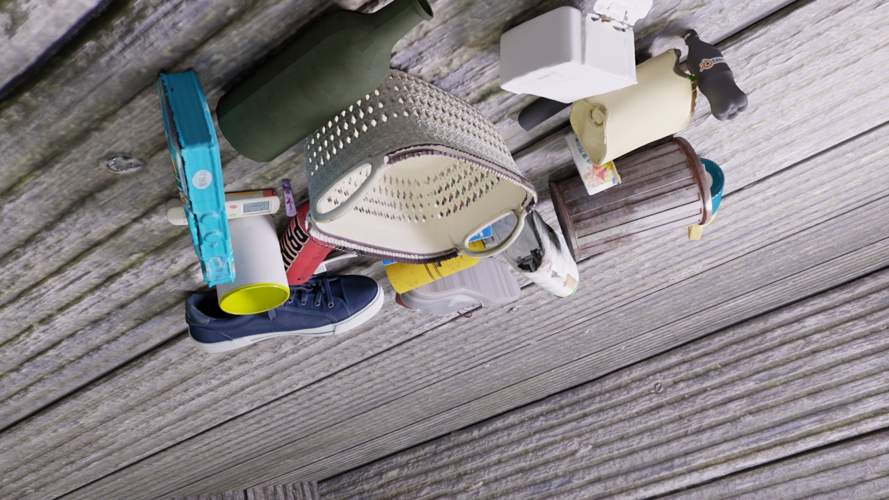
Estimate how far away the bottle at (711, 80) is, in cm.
68.3
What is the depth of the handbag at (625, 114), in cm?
71.4
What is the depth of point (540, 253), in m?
0.93
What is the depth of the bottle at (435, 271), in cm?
97.2
